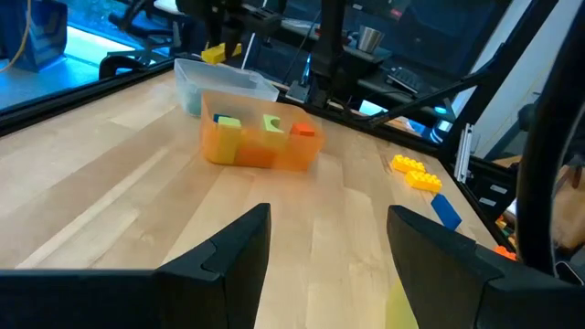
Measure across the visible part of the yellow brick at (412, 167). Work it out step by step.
Physical size ≈ 7.1 cm
Opposite edges: (392, 160), (424, 172)
Size in pixels = √((424 - 392)² + (172 - 160)²) = 34 px
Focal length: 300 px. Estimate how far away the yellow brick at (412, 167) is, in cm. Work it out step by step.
Distance = focal length · physical size / size in pixels = 300 · 7.1 / 34 = 62.6 cm
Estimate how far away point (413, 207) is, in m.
0.51
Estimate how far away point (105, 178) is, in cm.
33.9
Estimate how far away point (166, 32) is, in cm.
284.3
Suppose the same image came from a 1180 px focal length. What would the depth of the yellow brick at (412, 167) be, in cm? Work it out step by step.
Distance = focal length · physical size / size in pixels = 1180 · 7.1 / 34 = 246.4 cm
